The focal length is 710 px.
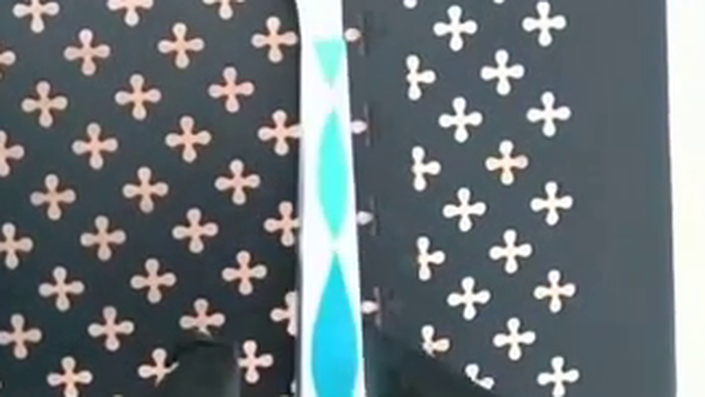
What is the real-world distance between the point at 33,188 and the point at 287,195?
0.042m

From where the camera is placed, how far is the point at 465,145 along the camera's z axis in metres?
0.127

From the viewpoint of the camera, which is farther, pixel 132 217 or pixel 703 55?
pixel 703 55

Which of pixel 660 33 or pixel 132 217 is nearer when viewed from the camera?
pixel 132 217

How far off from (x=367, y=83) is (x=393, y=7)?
13mm

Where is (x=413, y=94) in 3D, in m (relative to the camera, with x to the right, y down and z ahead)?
(0.010, -0.017, 0.124)

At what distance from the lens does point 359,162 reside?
0.122m

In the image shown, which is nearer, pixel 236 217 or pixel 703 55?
pixel 236 217

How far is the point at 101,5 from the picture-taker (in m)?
0.111

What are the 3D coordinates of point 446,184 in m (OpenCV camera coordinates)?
(0.015, -0.002, 0.126)

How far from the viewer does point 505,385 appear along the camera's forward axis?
131mm

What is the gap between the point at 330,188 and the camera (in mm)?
120

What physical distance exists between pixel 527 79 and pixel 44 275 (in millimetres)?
89

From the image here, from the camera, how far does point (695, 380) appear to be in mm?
297

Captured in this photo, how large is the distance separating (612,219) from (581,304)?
0.052 ft

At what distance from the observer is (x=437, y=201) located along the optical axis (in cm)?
12.6

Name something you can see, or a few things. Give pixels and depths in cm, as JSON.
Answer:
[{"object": "slim knife", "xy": [335, 271], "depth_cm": 11.9}]

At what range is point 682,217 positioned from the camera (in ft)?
0.962
